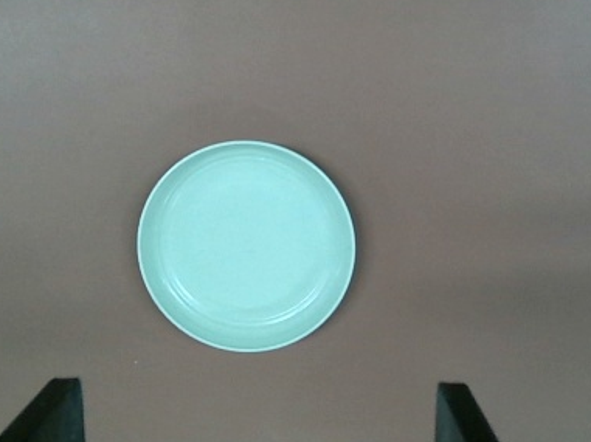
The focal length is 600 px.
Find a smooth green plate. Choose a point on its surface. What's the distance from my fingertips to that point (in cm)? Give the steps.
Where the fingertips would meet: pixel (265, 396), depth ≈ 16.4 cm
Smooth green plate: pixel (247, 238), depth ≈ 56.4 cm
Ahead = object depth − fingertip depth = 56.4 − 16.4 = 40.0 cm
Right of the fingertips ≈ -4.3 cm
Down from the fingertips ≈ -0.3 cm
Total distance = √(ahead² + right² + down²) = √(40.0² + (-4.3)² + (-0.3)²) = 40.2 cm
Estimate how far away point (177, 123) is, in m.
0.56
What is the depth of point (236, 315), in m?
0.57
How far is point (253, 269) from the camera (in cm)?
56.8
